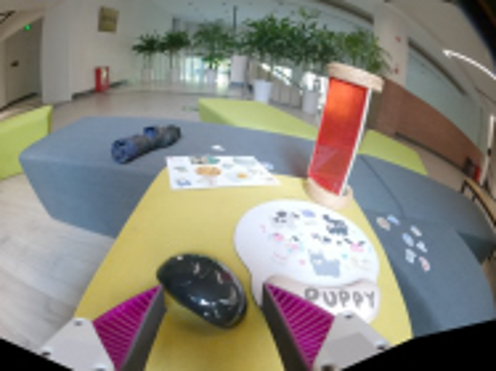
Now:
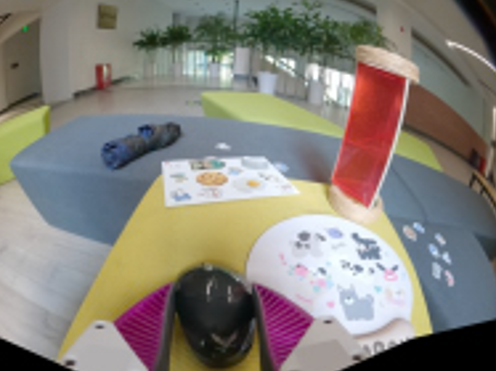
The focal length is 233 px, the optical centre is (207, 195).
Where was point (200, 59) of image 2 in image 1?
[197, 65]
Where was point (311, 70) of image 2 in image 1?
[306, 79]
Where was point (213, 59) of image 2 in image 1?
[210, 66]
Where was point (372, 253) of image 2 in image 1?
[340, 230]
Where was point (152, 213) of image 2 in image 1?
[160, 194]
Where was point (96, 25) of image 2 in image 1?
[97, 27]
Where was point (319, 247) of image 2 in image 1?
[294, 222]
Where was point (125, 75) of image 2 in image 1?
[123, 79]
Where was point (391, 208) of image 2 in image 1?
[366, 202]
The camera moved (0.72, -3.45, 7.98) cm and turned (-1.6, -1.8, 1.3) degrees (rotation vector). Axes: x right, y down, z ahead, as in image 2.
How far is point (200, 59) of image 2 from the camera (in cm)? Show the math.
Same point in image 1: (197, 65)
Lens distortion: too large to triangulate
Estimated depth ≈ 537.2 cm
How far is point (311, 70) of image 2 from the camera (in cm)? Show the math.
Same point in image 1: (306, 79)
Lens distortion: too large to triangulate
Estimated depth ≈ 404.8 cm
